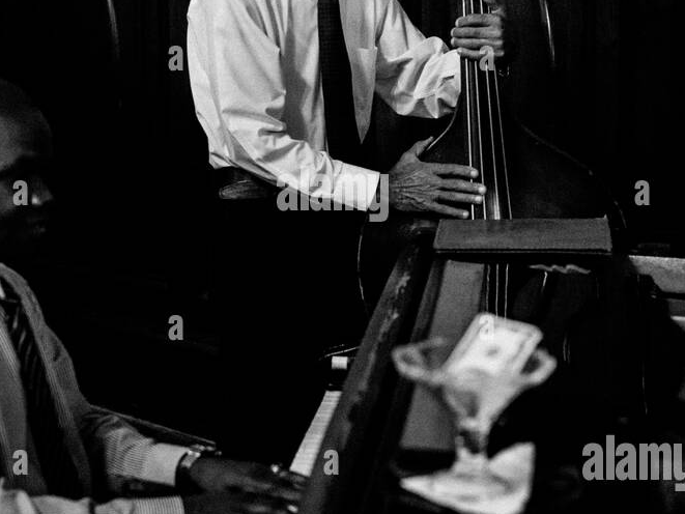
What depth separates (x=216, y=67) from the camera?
11.3ft

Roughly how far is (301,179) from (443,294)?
4.05 feet

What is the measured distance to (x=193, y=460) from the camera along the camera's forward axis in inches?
85.0

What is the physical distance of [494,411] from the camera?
1414mm

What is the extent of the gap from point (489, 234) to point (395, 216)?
0.63 meters

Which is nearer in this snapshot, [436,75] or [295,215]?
[295,215]

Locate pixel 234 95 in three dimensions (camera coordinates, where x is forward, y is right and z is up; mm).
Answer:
(3399, -261, 390)

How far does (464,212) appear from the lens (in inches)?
120

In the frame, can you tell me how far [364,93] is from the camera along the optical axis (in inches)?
153

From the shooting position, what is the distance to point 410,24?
397 centimetres

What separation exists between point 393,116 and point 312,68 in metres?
0.72

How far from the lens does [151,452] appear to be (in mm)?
2202

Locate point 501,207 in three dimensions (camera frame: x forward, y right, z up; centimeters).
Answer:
(305, 34, 11)

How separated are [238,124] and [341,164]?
271 millimetres

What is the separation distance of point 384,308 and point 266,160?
4.39 ft

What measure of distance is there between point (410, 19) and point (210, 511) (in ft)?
8.95

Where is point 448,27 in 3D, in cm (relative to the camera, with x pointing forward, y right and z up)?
(429, 32, 70)

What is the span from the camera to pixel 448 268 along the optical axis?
2365 mm

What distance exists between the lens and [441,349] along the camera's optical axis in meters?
1.82
